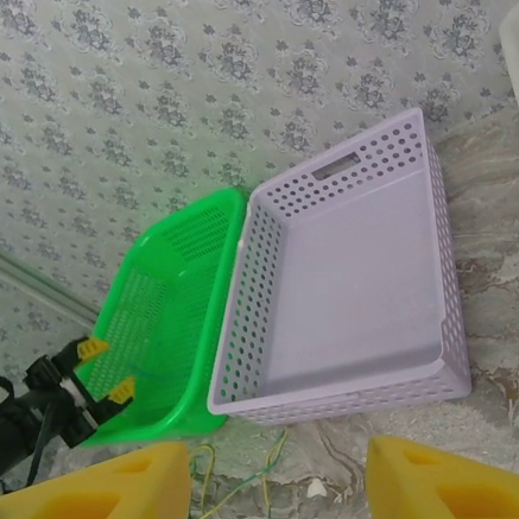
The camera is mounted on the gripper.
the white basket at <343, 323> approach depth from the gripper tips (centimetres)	39.3
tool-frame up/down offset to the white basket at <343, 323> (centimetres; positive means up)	-19.4
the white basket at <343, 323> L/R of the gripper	right
